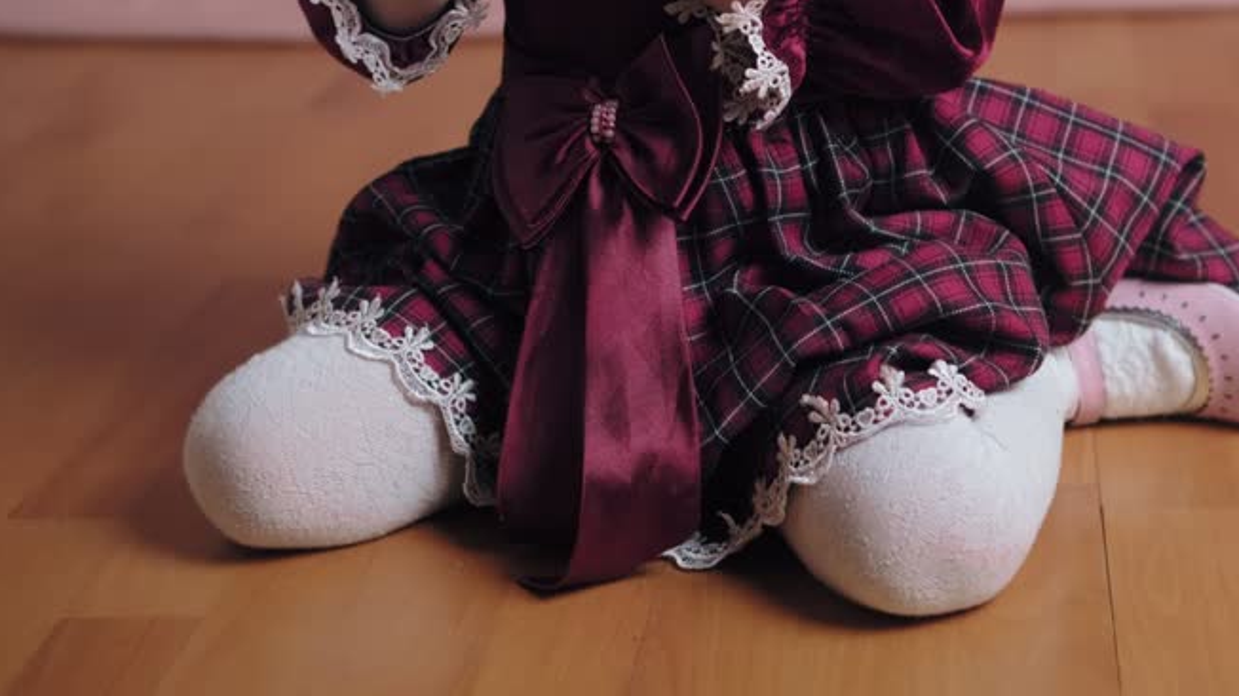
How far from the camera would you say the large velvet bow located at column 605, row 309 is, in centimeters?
about 106.4 centimeters
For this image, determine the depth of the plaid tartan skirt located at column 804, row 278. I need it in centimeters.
about 107.5 centimeters
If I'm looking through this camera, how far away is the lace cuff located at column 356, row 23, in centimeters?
about 108.0 centimeters
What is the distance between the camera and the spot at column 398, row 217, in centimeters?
about 112.7 centimeters
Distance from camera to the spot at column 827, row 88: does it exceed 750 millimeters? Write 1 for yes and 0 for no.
1
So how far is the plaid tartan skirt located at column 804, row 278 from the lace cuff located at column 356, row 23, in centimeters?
about 19.4 centimeters
